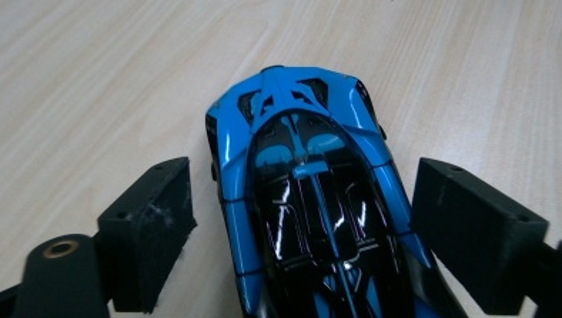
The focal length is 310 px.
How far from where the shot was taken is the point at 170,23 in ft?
0.59

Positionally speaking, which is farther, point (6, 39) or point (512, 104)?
point (6, 39)

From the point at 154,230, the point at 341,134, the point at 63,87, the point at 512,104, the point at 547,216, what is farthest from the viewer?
the point at 63,87

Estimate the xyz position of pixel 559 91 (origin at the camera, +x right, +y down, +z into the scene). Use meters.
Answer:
(0.129, -0.031, 0.145)

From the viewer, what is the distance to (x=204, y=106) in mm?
153

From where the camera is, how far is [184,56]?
0.552 ft

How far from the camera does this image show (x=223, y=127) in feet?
0.34

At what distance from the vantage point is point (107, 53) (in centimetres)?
17.3

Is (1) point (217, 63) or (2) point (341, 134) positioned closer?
(2) point (341, 134)

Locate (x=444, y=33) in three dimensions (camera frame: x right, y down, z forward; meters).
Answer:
(0.087, -0.067, 0.164)

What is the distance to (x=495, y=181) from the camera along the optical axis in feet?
0.42

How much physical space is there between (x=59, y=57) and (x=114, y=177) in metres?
0.09

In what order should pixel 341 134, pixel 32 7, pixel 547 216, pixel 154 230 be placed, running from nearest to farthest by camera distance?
pixel 154 230 < pixel 341 134 < pixel 547 216 < pixel 32 7

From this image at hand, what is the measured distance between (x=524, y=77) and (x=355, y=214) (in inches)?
5.06

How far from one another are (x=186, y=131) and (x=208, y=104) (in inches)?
0.71

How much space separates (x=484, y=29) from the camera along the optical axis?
0.16 metres

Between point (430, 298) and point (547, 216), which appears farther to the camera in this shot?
point (547, 216)

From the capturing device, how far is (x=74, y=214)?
0.13 meters

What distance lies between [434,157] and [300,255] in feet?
0.28

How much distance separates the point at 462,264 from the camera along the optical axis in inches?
2.91

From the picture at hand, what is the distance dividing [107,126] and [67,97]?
33 millimetres

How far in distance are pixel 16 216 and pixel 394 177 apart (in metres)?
0.16

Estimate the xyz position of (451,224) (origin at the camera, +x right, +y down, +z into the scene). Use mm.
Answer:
(42, 16, 77)
